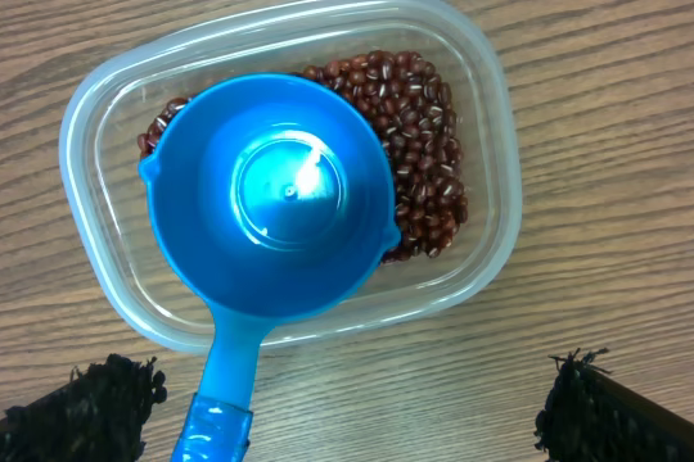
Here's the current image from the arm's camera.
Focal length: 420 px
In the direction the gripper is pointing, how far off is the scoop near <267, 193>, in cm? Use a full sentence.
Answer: The scoop near <267, 193> lies ahead of the gripper tips, along the gripper axis, by 10 cm.
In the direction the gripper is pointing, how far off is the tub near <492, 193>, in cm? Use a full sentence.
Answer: The tub near <492, 193> lies ahead of the gripper tips, along the gripper axis, by 7 cm.
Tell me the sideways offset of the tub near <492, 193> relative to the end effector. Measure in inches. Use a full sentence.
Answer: The off-center distance of the tub near <492, 193> from the gripper centerline is 2 in to the right.
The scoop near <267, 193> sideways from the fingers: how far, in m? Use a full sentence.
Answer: Compared with the fingertips, the scoop near <267, 193> sits off to the side by 0.04 m to the left.
